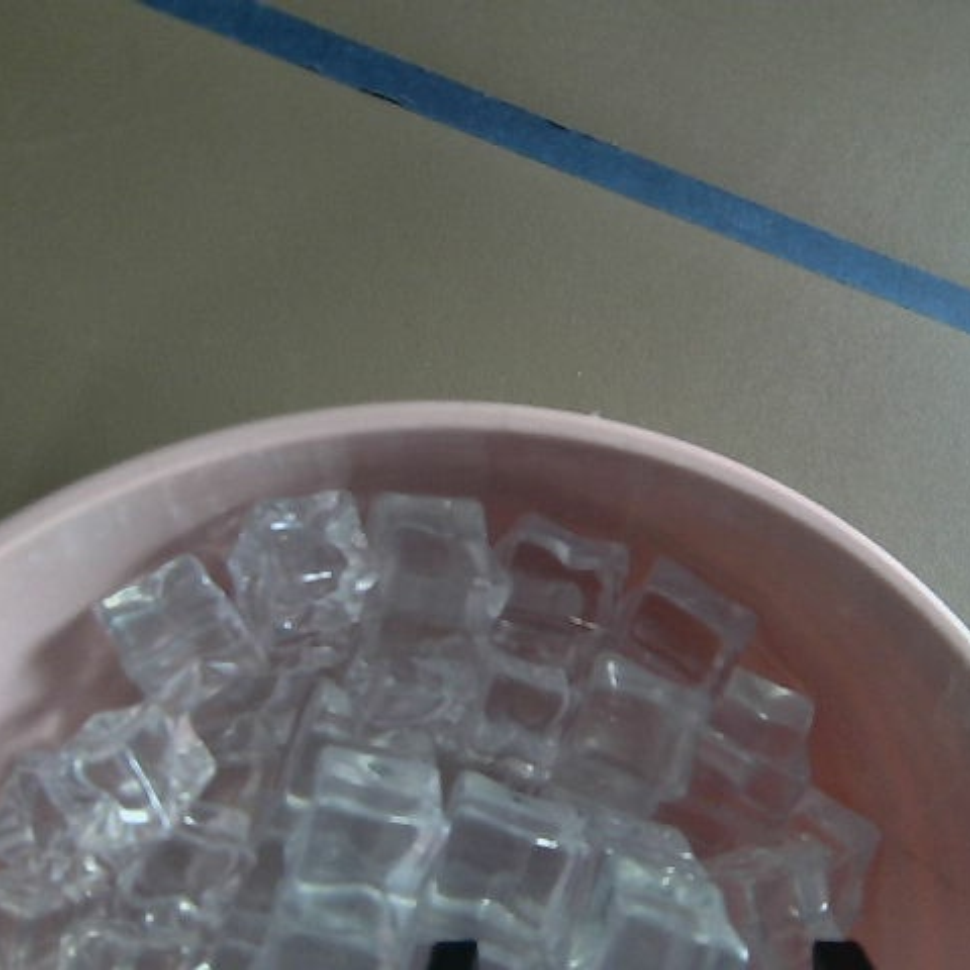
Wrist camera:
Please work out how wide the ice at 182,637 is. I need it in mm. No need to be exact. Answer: Approximately 20mm
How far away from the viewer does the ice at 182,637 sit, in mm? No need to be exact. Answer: Approximately 160mm
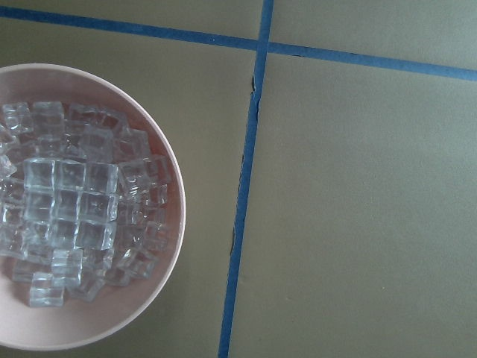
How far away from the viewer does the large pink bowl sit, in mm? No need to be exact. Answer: Approximately 269mm
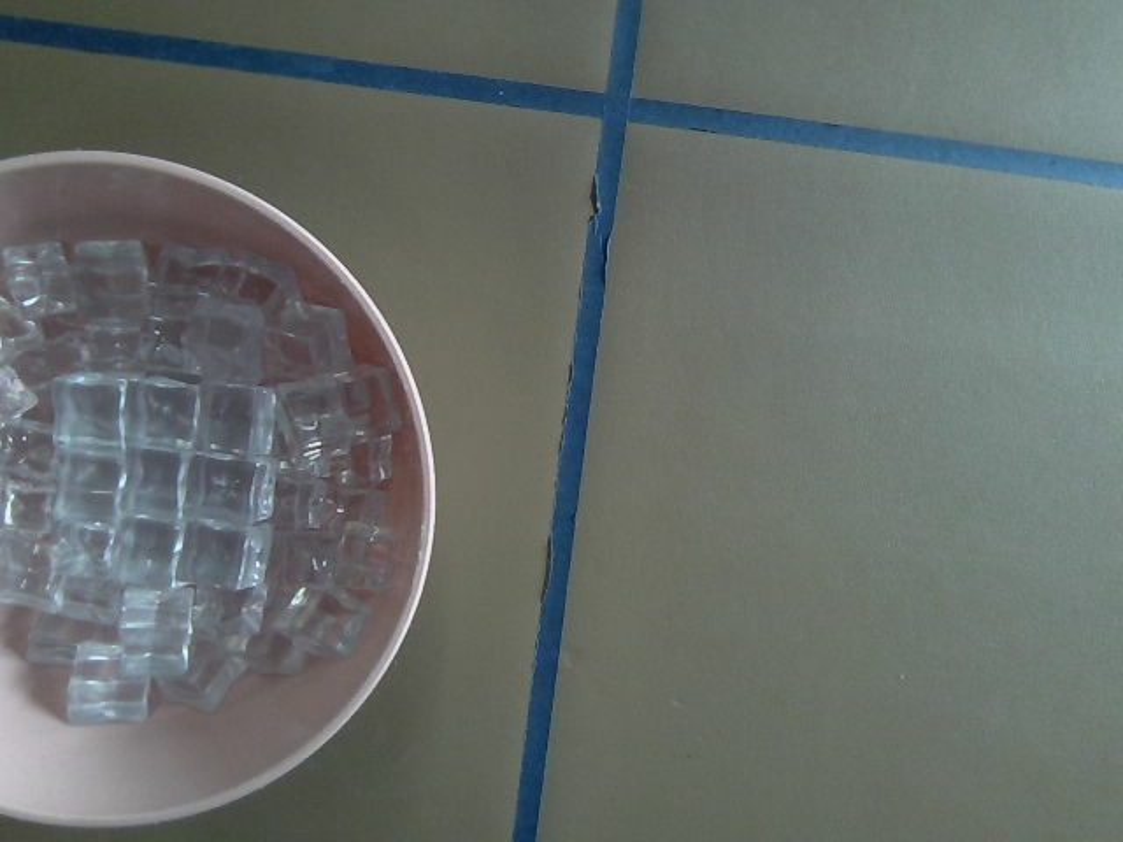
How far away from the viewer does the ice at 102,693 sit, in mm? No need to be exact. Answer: Approximately 283mm
